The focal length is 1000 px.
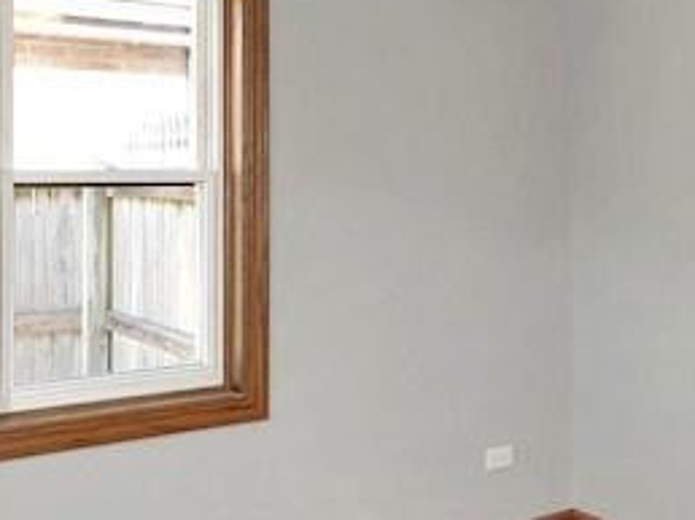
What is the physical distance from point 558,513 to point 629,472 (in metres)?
0.38

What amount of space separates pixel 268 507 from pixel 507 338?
1.24m

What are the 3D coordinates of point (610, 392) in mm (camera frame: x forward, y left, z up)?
(4289, -1111, -550)

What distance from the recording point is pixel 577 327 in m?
4.41

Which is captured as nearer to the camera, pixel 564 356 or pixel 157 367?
pixel 157 367

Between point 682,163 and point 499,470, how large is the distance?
1.46m

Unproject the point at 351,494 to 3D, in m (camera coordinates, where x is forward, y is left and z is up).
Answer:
(3.84, -0.02, -0.87)

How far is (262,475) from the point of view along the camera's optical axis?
3626 millimetres

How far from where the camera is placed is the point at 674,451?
402 centimetres

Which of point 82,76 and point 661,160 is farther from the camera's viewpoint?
point 661,160

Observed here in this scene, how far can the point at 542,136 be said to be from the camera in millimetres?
4281

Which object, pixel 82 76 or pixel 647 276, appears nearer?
pixel 82 76

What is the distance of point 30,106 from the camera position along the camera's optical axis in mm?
3229

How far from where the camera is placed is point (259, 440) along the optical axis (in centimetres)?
361

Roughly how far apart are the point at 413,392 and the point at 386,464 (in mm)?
293

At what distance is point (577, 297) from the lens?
4402 mm

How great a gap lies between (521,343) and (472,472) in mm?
569

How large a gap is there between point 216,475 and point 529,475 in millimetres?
1469

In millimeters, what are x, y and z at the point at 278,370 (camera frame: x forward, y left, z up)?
(3637, 244, -388)

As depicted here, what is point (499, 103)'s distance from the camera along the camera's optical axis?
4132 mm

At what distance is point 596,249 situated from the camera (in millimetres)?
4297
